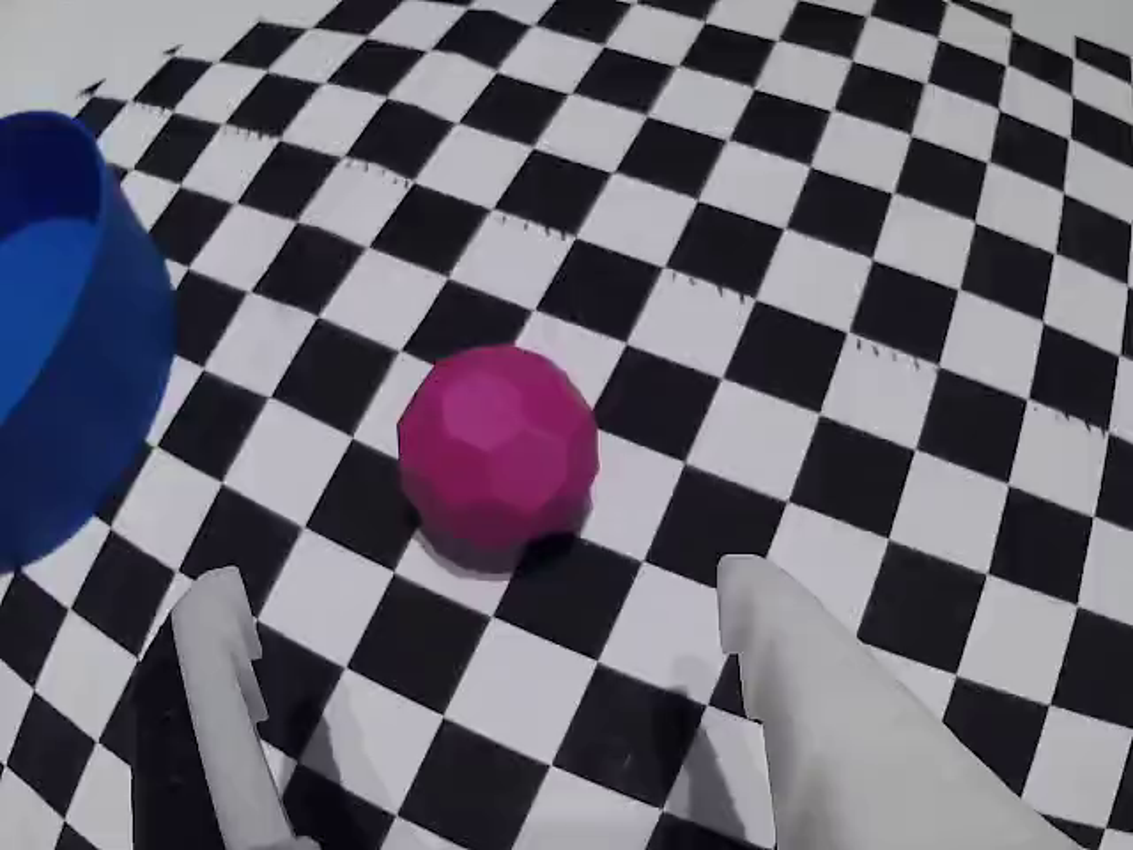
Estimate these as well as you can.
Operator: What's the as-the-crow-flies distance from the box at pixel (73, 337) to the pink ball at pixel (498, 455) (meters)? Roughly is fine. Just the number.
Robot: 0.08
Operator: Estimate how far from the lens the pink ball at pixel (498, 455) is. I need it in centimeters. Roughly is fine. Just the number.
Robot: 15
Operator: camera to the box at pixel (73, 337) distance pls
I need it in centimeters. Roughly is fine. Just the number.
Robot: 15
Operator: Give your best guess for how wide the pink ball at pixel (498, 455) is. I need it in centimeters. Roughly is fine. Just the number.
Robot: 3
